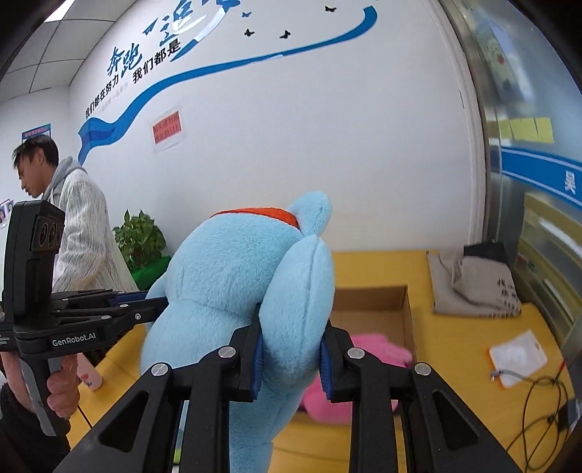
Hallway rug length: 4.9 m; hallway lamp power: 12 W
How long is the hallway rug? 4.9 m
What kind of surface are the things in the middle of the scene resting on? A yellow tabletop
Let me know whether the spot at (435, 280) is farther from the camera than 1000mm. no
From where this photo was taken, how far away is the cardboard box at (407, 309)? approx. 438mm
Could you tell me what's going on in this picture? A black gripper is at a light blue plush toy above a table, with a pink item and a box behind it and a person standing off to the left.
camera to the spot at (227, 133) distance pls approx. 811mm
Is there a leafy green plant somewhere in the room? Yes, on the left
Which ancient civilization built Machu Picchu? The Inca
